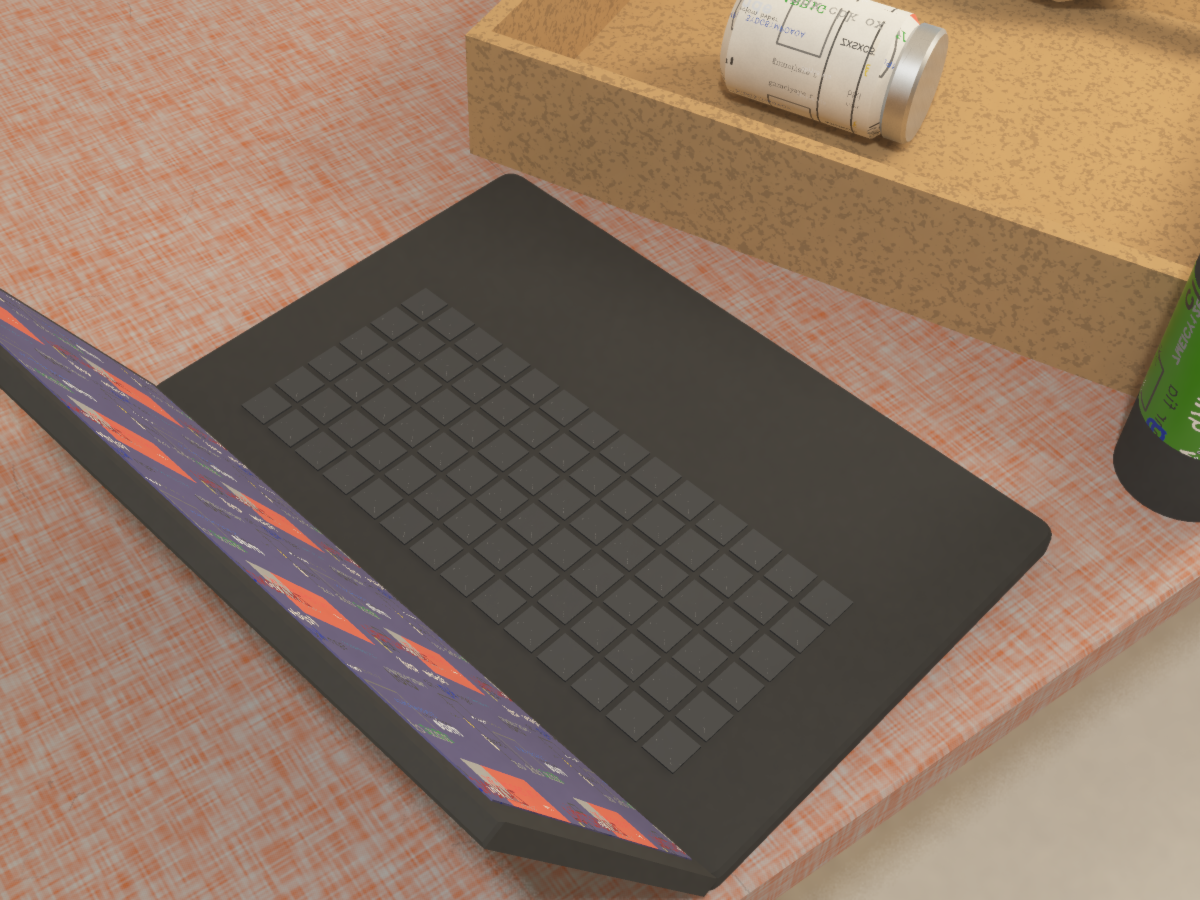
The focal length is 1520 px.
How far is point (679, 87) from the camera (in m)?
0.872
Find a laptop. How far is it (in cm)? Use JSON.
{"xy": [551, 531], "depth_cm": 64.6}
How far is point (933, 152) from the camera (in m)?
0.840
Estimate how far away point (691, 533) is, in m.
0.647
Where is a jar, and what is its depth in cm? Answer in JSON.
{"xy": [836, 62], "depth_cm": 80.2}
